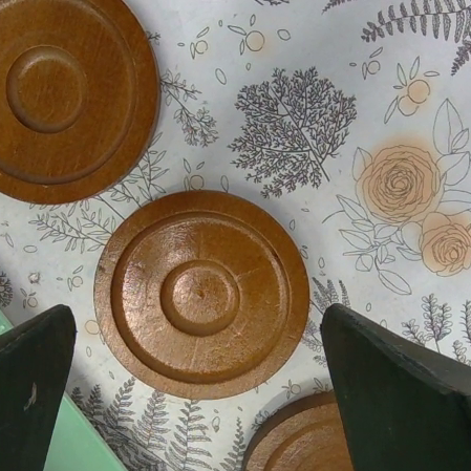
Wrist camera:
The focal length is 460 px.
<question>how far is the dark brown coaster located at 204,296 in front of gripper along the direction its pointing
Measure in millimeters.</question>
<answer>That'd be 53 mm.</answer>
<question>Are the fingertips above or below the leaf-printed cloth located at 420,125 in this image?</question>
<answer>In the image, the fingertips are below the leaf-printed cloth located at 420,125.</answer>
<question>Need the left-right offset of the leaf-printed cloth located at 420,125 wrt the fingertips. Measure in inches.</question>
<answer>Probably 4.2 in right.</answer>
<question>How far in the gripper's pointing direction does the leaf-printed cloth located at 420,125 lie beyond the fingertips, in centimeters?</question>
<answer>Around 10.6 cm to go.</answer>
